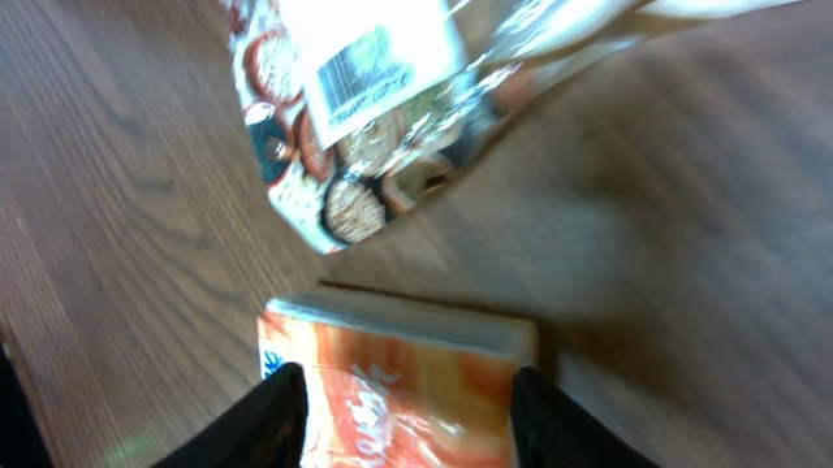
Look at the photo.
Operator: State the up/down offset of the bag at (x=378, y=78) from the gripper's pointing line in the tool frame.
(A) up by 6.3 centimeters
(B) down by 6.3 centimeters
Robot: (A)
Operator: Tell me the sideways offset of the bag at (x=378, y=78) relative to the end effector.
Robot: left by 0.8 centimeters
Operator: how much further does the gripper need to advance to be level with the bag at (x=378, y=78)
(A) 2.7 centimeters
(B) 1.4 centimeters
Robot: (A)
